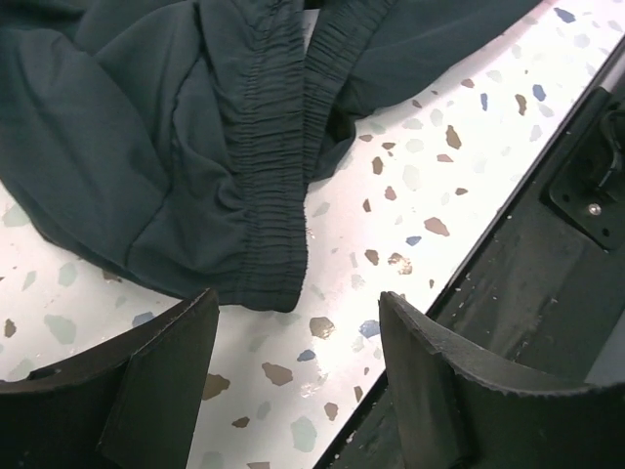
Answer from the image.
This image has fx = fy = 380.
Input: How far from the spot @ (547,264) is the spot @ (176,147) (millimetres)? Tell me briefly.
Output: 271 millimeters or so.
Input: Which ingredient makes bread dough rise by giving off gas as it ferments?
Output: Yeast
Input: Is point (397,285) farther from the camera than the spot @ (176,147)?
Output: yep
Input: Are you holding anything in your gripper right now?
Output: No, the gripper's fingers are open with nothing between them.
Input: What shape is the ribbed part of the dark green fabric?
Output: It is a long, narrow band.
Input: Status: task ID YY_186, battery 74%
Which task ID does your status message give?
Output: YY_186
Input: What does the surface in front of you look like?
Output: A white, terrazzo-style speckled surface
